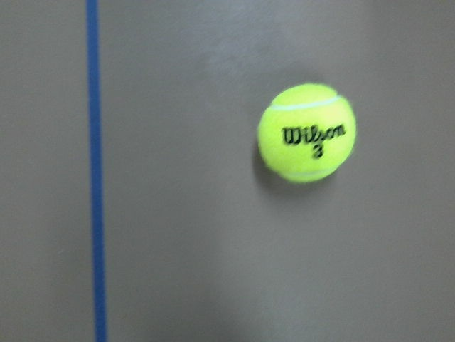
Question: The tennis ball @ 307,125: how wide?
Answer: Approx. 64 mm

